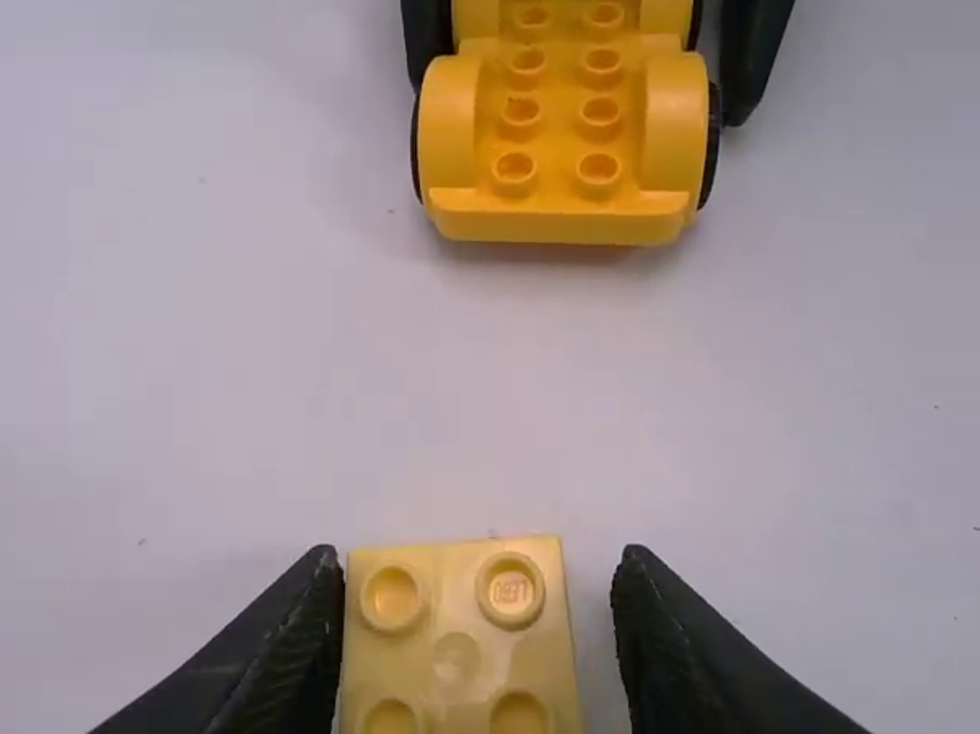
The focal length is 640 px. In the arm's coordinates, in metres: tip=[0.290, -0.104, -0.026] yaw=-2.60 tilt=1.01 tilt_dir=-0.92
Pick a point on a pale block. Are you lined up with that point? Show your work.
Pale block: pixel (456, 661)
Going straight down, the gripper lands at: (476, 580)
Error right in the image ≈ -0.001 m
Error up in the image ≈ -0.012 m
Image right, in the arm's axes = (cos(yaw), sin(yaw)) = (cos(-2.60), sin(-2.60)) = (-0.857, -0.516)
Image up, in the arm's axes = (-sin(yaw), cos(yaw)) = (0.516, -0.857)
Move = error right × image right + error up × image up = -0.001 × (-0.857, -0.516) + (-0.012) × (0.516, -0.857) = (-0.005, 0.011) m
Target = tip + move = (0.290, -0.104) + (-0.005, 0.011) = (0.285, -0.093) m
Length of the move = √((-0.005)² + 0.011²) = 0.012 m
Lined up (within 0.02 m)? 0.012 < 0.02, so yes
